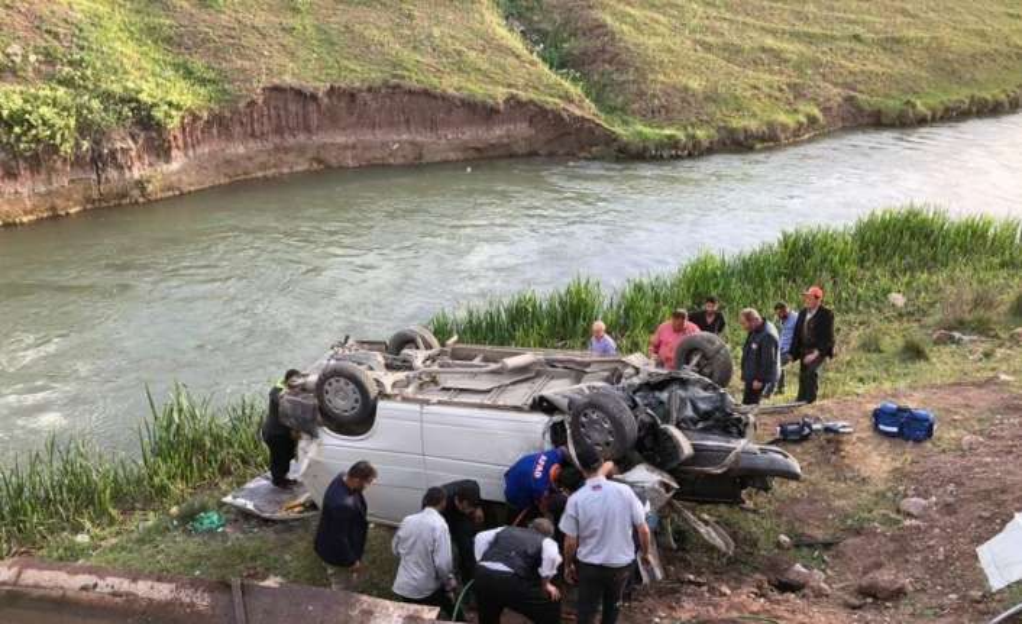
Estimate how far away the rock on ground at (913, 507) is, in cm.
853.9
